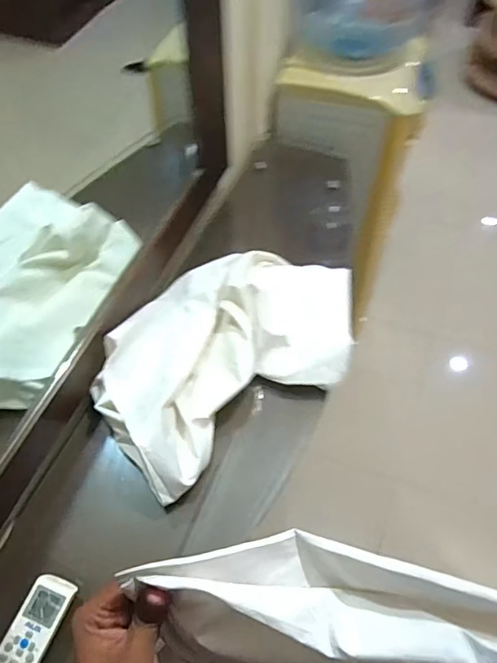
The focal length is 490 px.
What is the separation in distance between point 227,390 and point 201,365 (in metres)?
0.07

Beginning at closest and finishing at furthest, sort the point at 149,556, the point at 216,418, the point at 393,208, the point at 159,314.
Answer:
the point at 149,556, the point at 216,418, the point at 159,314, the point at 393,208

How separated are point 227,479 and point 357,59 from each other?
1.03 metres

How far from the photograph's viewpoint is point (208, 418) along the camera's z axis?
2.309ft

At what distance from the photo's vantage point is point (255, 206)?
150.4cm

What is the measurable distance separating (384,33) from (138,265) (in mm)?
798

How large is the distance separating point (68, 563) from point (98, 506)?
0.267ft

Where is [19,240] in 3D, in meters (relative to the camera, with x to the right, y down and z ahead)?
(-0.433, -0.169, 0.935)

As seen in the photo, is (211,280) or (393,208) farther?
(393,208)

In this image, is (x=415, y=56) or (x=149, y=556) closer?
(x=149, y=556)

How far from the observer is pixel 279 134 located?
124.8cm

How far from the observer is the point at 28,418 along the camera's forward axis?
616 mm

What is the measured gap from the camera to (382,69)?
1.28m

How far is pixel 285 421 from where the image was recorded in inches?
30.93

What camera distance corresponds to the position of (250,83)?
1089mm

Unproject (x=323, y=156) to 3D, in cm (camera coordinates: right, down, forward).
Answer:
(17.6, -41.3, 123.9)

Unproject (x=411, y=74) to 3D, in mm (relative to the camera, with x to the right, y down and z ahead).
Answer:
(377, -593, 1239)

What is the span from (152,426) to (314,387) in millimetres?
277

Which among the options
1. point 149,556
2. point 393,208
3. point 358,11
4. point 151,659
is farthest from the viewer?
point 393,208

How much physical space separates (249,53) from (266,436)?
757 millimetres

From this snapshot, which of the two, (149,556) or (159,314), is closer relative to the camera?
(149,556)

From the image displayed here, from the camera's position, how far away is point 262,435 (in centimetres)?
76.6

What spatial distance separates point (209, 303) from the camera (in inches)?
33.46
